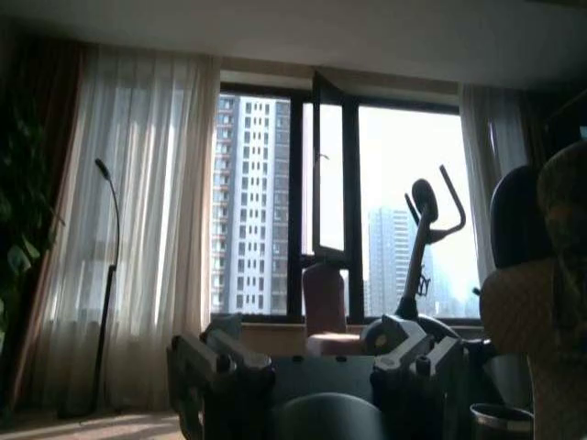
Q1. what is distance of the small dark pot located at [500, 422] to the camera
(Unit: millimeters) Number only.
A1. 1103

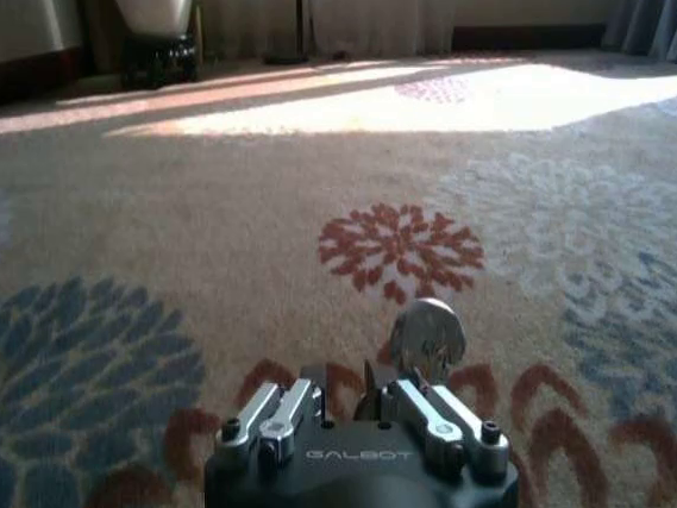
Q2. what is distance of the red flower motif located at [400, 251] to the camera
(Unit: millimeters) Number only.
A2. 480

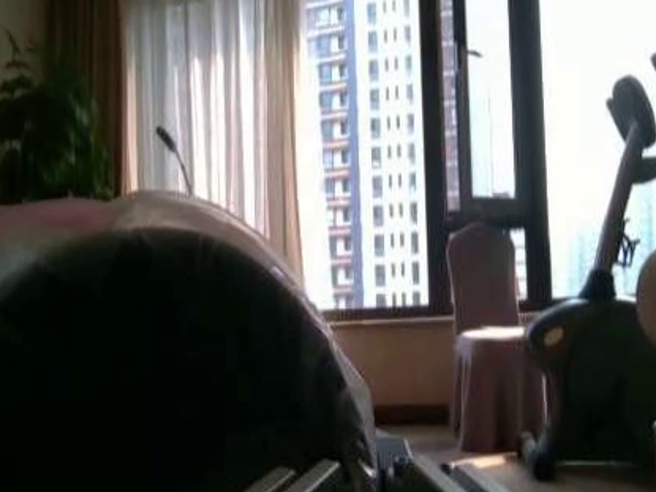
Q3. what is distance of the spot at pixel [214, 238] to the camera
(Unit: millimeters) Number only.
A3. 225

